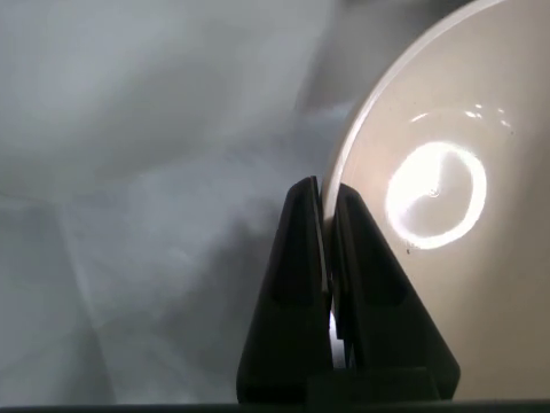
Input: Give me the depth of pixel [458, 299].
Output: ~16.4 centimeters
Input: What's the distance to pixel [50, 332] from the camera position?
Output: ~56.8 centimeters
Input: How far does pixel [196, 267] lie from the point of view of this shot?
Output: ~70.5 centimeters
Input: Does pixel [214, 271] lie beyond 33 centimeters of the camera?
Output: yep
